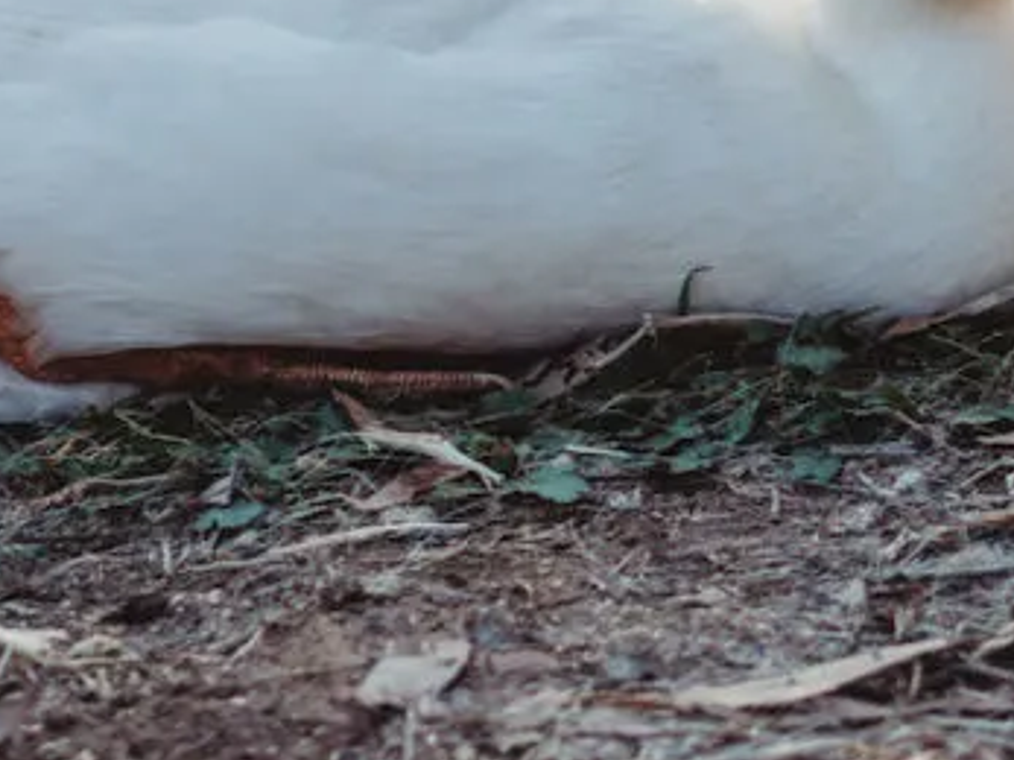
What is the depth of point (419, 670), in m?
3.62
